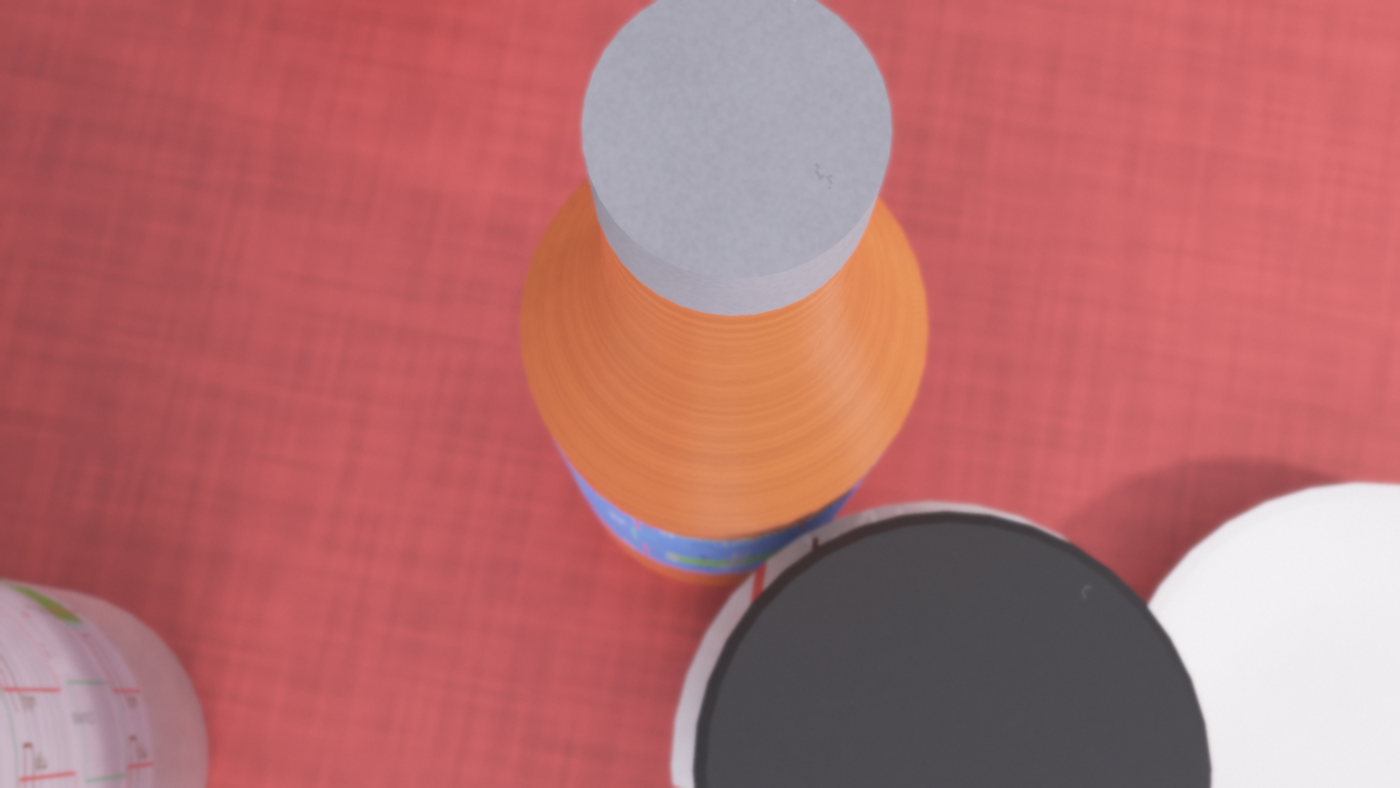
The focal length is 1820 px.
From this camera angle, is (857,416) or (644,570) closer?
(857,416)

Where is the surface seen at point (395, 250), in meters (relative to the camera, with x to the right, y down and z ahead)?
(-0.069, -0.032, 0.411)

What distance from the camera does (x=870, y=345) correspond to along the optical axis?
0.790 ft

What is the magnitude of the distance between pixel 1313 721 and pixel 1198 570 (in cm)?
4.6

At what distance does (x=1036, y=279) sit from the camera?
41.0 cm

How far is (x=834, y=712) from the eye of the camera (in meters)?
0.262

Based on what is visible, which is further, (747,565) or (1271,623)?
(1271,623)

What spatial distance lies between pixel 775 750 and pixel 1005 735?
33 millimetres

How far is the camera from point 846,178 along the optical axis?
0.574 feet

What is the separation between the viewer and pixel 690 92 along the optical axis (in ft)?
0.578

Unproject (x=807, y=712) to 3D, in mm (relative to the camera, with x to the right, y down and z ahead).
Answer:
(15, 46, 262)

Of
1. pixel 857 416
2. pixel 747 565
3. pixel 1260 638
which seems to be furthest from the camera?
pixel 1260 638

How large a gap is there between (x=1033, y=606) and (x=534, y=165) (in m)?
0.192

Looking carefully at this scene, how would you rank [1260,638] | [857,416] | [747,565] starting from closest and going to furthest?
[857,416], [747,565], [1260,638]

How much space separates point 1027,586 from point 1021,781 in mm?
28

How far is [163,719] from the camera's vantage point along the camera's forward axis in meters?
0.365

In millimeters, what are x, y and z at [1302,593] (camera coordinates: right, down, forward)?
(130, 43, 393)

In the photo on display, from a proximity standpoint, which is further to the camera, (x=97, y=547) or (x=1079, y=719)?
(x=97, y=547)

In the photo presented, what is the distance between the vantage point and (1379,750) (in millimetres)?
389

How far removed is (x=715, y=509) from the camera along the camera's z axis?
10.14 inches

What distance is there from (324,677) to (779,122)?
0.253 meters

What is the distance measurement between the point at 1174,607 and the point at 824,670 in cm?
14.2

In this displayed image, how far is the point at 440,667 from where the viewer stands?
396 mm
